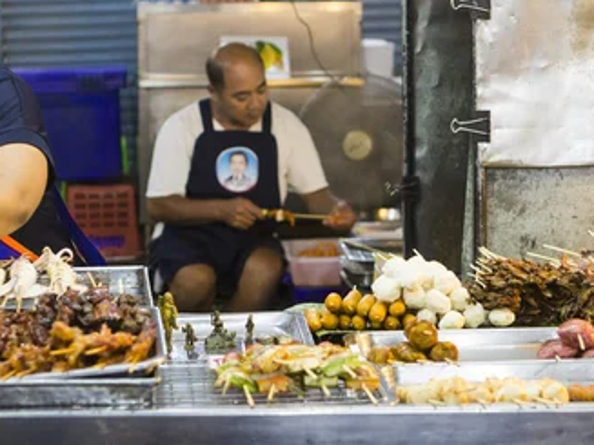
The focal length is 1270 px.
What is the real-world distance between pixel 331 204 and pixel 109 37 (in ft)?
10.6

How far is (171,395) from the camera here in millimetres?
2993

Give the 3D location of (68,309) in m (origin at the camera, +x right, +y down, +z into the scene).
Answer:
(-0.57, 0.22, 3.16)

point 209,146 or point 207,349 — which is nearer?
point 207,349

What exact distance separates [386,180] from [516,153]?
4302 mm

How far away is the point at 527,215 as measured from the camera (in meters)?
4.63

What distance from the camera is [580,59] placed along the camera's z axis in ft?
14.8

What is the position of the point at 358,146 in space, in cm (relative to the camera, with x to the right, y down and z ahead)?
(43, -53, 884)

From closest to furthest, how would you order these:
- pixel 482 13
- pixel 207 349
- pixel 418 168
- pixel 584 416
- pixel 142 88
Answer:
1. pixel 584 416
2. pixel 207 349
3. pixel 482 13
4. pixel 418 168
5. pixel 142 88

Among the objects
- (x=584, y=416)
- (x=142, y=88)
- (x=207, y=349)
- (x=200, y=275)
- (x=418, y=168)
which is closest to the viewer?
(x=584, y=416)

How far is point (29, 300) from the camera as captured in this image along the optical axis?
3600mm

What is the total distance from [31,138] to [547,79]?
1820 mm

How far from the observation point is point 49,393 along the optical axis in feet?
9.08

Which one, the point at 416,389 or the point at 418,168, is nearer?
the point at 416,389

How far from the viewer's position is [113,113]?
892 cm

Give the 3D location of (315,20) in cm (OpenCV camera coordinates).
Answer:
(13, -141, 887)

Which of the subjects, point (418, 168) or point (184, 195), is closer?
point (418, 168)

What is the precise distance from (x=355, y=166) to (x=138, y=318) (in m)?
5.80

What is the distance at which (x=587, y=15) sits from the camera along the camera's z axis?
449 centimetres

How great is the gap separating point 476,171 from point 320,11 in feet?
14.7

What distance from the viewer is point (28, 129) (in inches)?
157

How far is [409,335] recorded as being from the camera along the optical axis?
3.48 metres

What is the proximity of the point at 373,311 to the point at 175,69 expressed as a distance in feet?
17.6
